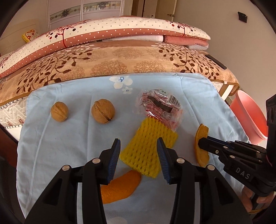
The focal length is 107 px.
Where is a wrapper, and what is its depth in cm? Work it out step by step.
Pixel: (160, 109)
Edges: (141, 94), (181, 117)
Span in the image = √((181 - 141)² + (117 - 94)²) = 46 px
Physical span ≈ 7.9 cm
Depth = focal length · physical span / span in the image = 107 · 7.9 / 46 = 18.4 cm
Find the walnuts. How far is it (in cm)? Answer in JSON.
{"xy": [103, 111], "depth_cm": 14.2}
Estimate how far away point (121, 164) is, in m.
0.125
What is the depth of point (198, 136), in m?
0.143
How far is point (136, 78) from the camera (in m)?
0.226
